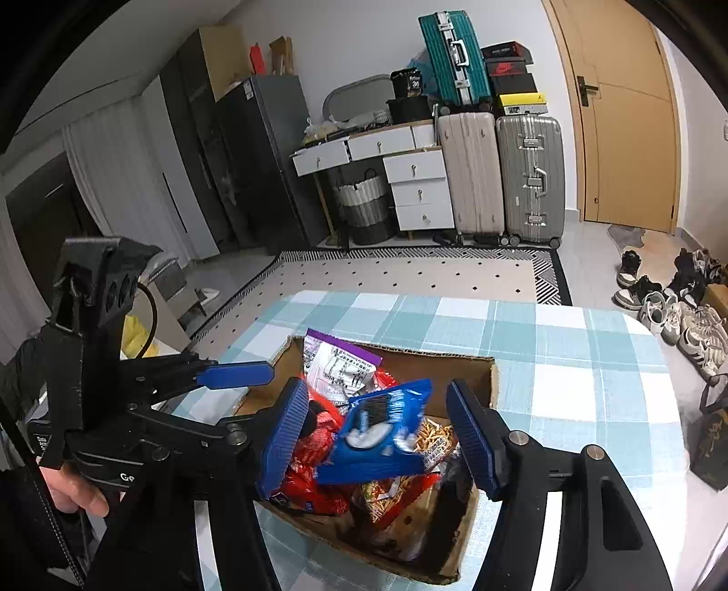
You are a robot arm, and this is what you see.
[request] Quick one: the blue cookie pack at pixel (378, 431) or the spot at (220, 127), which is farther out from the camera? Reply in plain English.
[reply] Looks like the spot at (220, 127).
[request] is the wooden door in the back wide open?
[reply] No, the wooden door is shut.
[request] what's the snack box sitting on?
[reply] a table with a checked cloth
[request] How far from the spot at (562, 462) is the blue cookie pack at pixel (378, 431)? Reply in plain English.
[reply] About 11.9 cm.
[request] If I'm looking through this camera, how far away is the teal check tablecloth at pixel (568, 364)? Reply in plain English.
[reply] Roughly 29.9 cm from the viewpoint.
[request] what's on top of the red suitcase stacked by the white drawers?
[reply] There's no red suitcase there; the one stacked on top by the drawers is teal green.
